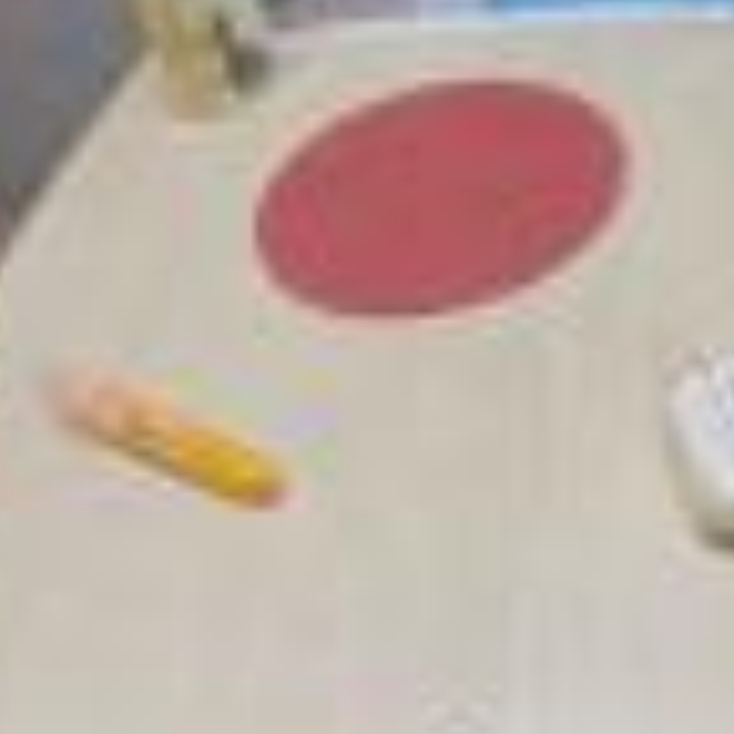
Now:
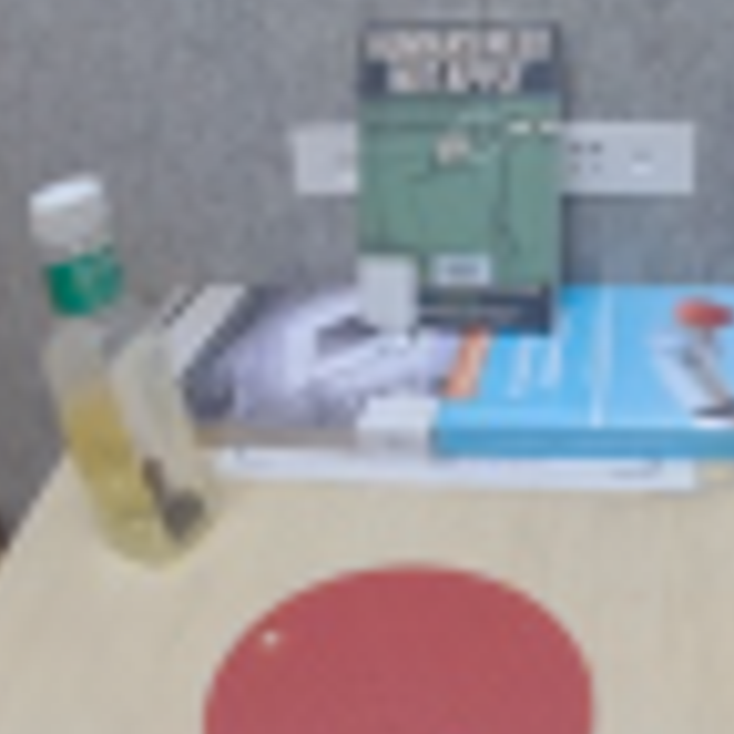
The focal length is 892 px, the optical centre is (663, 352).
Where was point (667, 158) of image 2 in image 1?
out of view
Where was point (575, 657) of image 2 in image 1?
[612, 134]
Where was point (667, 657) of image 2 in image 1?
[700, 137]
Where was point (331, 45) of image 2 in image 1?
out of view
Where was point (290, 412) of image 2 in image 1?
out of view
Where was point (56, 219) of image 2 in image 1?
out of view
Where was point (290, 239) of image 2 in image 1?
out of view
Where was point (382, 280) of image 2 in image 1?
out of view
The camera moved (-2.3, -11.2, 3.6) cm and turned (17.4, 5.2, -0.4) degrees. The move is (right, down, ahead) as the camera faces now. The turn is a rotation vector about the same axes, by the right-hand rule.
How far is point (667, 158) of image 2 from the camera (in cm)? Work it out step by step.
Match in image 1: out of view, so can't triangulate
Estimated depth ≈ 61.5 cm
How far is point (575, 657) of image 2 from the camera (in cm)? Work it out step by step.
Match in image 1: (612, 134)
Lens distortion: too large to triangulate
Estimated depth ≈ 37.9 cm
